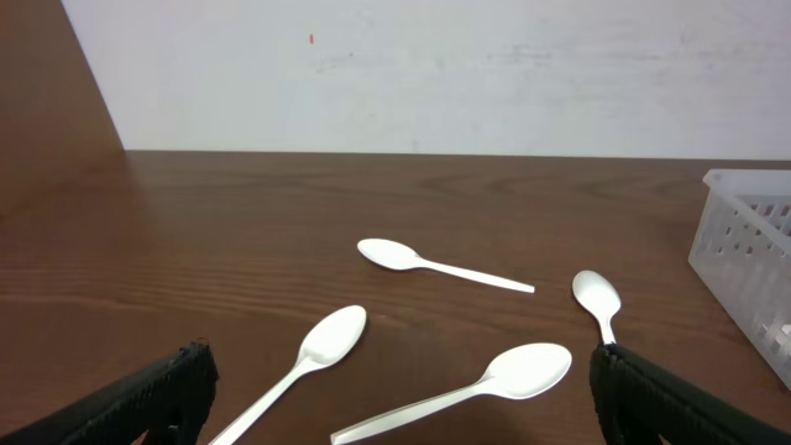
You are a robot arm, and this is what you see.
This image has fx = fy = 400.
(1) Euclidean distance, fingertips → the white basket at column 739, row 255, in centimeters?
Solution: 33.2 cm
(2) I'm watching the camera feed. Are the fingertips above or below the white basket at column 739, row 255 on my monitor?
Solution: below
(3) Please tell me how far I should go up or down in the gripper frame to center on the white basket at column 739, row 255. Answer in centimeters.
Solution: down 8.2 cm
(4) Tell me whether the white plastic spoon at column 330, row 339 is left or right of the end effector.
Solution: left
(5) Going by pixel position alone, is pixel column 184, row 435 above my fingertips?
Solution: no
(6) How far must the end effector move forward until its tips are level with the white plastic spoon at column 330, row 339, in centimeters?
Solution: 16.3 cm
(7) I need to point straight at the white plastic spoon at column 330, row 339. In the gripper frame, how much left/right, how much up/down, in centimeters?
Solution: left 5.1 cm, down 14.0 cm
